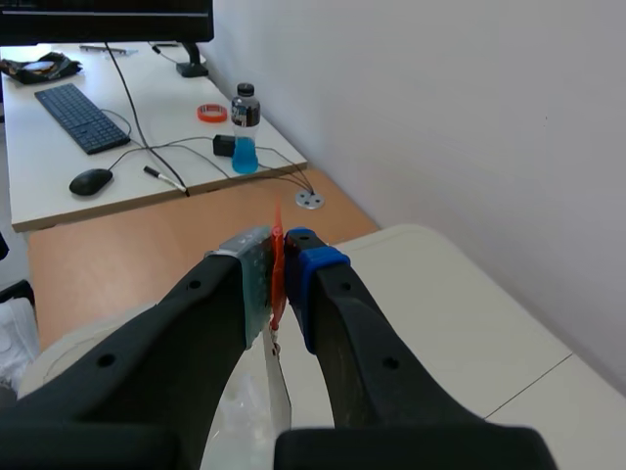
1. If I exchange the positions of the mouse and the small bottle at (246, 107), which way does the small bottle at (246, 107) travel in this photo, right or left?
Left.
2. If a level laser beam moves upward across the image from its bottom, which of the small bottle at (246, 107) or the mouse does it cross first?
The mouse.
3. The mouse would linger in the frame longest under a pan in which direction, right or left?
Left.
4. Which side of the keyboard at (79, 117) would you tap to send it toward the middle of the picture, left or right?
Left.
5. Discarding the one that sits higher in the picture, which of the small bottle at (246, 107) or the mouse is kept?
The mouse.
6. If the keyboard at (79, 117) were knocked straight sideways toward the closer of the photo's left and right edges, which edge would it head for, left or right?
Left.
